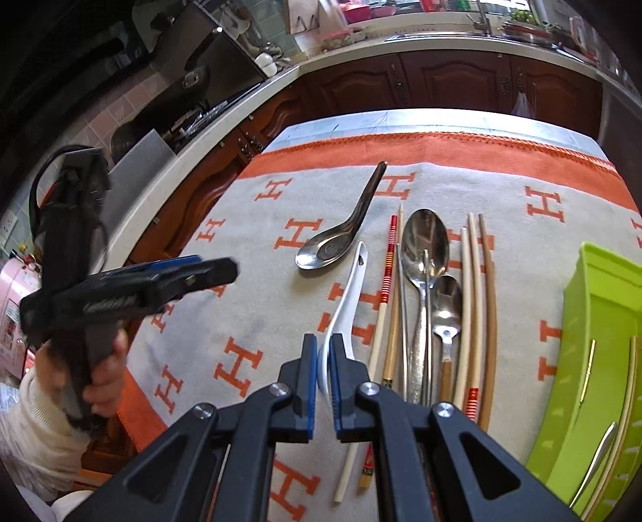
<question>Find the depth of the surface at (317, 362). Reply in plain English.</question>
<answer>Judging by eye, the surface at (317, 362) is 11.1cm from the camera.</answer>
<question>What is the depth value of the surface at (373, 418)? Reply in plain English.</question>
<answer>From where the picture was taken, the surface at (373, 418) is about 7.0cm away.</answer>
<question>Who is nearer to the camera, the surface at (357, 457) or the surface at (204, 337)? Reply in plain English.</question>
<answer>Between the surface at (204, 337) and the surface at (357, 457), the nearer to the camera turns out to be the surface at (357, 457).</answer>
